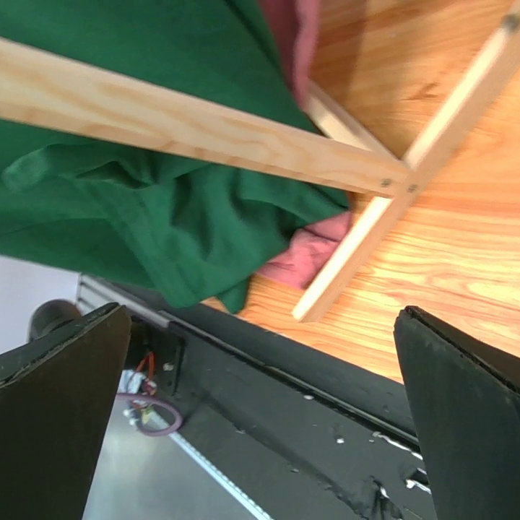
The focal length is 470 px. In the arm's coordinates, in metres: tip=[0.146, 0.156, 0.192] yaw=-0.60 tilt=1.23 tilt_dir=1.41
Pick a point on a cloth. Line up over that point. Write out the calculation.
Cloth: pixel (157, 221)
Going straight down, the gripper lands at: (511, 315)
Error right in the picture: about -0.233 m
Error up in the picture: about 0.083 m
Picture right, in the arm's axes = (cos(yaw), sin(yaw)) = (cos(-0.60), sin(-0.60)) = (0.825, -0.565)
Picture up, in the arm's axes = (-sin(yaw), cos(yaw)) = (0.565, 0.825)
Move = error right * picture right + error up * picture up = -0.233 * (0.825, -0.565) + 0.083 * (0.565, 0.825) = (-0.145, 0.200) m
Target = tip + move = (0.146, 0.156) + (-0.145, 0.200) = (0.001, 0.356) m
Distance to move = sqrt((-0.145)^2 + 0.200^2) = 0.247 m
Lined up before moving (within 0.02 m)? 0.247 >= 0.02, so no
